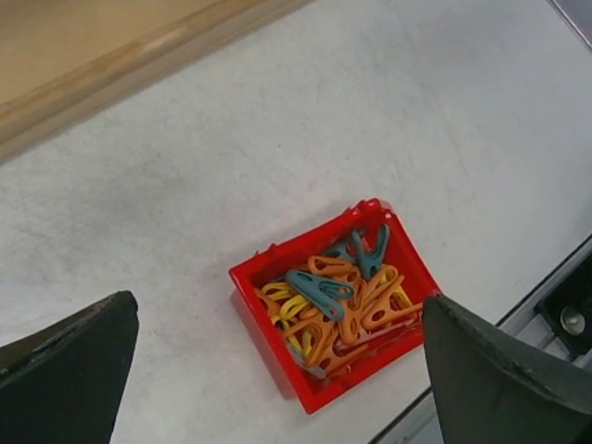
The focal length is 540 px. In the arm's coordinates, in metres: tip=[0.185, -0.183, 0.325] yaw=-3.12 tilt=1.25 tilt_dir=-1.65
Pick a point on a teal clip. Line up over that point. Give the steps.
Teal clip: pixel (371, 260)
Spot straight below the gripper: (181, 389)
Gap right in the picture ~ 0.152 m
Gap up in the picture ~ 0.115 m
Picture right, in the arm's axes = (cos(yaw), sin(yaw)) = (cos(-3.12), sin(-3.12)) = (-1.000, -0.022)
Picture up, in the arm's axes = (-sin(yaw), cos(yaw)) = (0.022, -1.000)
Move = gap right * picture right + gap up * picture up = 0.152 * (-1.000, -0.022) + 0.115 * (0.022, -1.000) = (-0.149, -0.118) m
Goal = tip + move = (0.185, -0.183) + (-0.149, -0.118) = (0.036, -0.301) m
Length of the move = sqrt((-0.149)**2 + (-0.118)**2) = 0.190 m
Lined up to begin with (within 0.02 m)? 0.190 >= 0.02, so no
